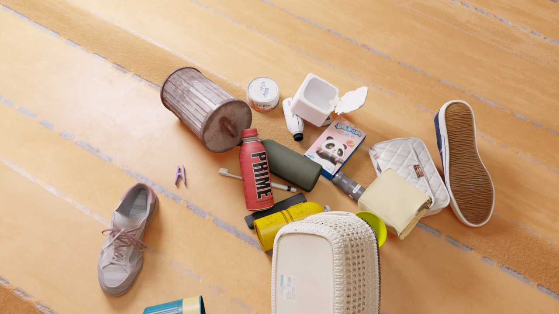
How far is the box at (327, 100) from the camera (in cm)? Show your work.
Opposite edges: (296, 91), (361, 106)
Physical size across the view ≈ 16.3 cm
Size in the image = √((361 - 296)² + (106 - 91)²) = 67 px
Focal length ≈ 400 px
Depth = focal length × physical size / size in the image = 400 × 16.3 / 67 = 97.3 cm
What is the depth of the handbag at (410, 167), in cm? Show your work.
Opposite edges: (391, 139), (429, 215)
Physical size across the view ≈ 19.8 cm
Size in the image = √((429 - 391)² + (215 - 139)²) = 85 px
Depth = focal length × physical size / size in the image = 400 × 19.8 / 85 = 93.2 cm
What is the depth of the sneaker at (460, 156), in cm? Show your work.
Opposite edges: (448, 101), (479, 226)
Physical size across the view ≈ 30.9 cm
Size in the image = √((479 - 448)² + (226 - 101)²) = 129 px
Depth = focal length × physical size / size in the image = 400 × 30.9 / 129 = 95.8 cm
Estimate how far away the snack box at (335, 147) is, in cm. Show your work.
Opposite edges: (359, 128), (321, 174)
Physical size across the view ≈ 14.6 cm
Size in the image = √((359 - 321)² + (174 - 128)²) = 60 px
Depth = focal length × physical size / size in the image = 400 × 14.6 / 60 = 97.3 cm
